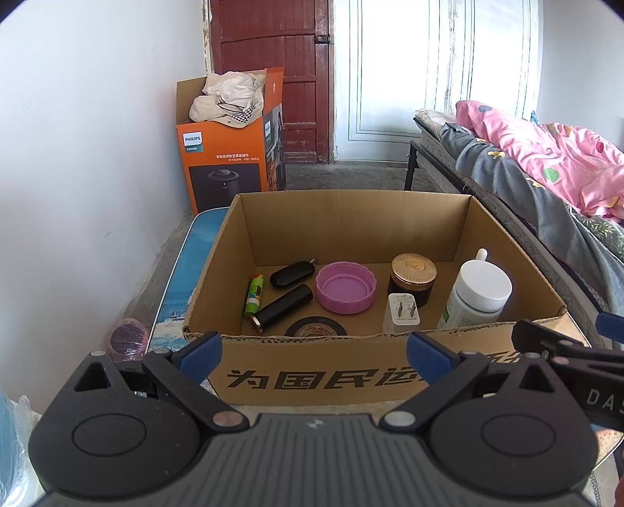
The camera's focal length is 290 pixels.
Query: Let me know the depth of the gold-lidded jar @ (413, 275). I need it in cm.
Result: Approximately 32.7cm.
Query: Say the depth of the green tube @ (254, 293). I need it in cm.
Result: 34.8cm.
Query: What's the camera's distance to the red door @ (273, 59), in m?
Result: Its depth is about 1.555m.
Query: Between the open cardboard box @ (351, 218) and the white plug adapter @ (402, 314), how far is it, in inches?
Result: Close to 5.8in.
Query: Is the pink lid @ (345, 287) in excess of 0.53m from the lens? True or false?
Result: False.
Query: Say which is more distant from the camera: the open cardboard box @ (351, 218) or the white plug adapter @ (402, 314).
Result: The open cardboard box is farther.
